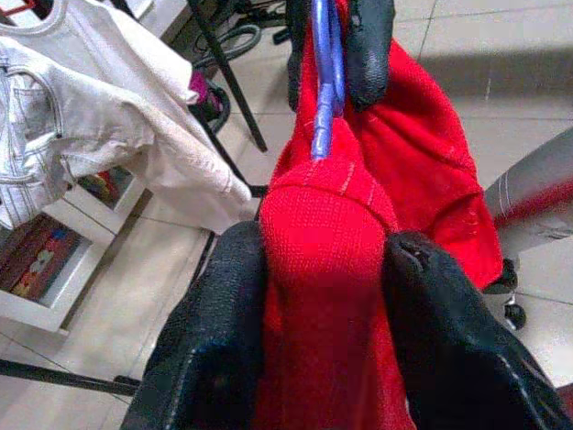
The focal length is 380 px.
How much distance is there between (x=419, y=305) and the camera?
6.9 cm

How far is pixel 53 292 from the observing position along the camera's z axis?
3.458 ft

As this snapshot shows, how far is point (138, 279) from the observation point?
1.11 meters

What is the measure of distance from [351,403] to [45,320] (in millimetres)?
1179

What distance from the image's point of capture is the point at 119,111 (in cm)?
55.6

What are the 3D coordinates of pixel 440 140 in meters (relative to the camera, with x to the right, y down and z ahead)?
(0.057, -0.028, 0.137)

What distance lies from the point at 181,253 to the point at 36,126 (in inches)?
25.22

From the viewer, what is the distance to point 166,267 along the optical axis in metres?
1.11

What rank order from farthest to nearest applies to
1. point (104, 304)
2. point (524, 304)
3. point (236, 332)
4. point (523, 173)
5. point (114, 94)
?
point (104, 304)
point (524, 304)
point (114, 94)
point (523, 173)
point (236, 332)

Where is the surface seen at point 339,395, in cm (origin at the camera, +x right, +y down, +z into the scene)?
(1.1, 3.7, 7.6)

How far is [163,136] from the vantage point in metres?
0.62

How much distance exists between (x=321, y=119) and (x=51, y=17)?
65.9 centimetres

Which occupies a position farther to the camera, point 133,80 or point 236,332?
point 133,80

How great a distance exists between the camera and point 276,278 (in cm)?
7.5

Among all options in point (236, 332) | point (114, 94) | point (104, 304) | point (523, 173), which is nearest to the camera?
point (236, 332)

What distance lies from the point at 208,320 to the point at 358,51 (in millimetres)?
101

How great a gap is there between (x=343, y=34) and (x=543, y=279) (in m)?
0.89

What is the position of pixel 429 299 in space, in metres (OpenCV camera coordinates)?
(0.026, 0.015, 0.067)

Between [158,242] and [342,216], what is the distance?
116.7 centimetres

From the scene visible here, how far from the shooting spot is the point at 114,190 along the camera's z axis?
46.83 inches

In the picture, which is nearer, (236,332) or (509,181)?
(236,332)

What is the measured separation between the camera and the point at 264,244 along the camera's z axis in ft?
0.26

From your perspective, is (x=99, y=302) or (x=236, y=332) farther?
(x=99, y=302)
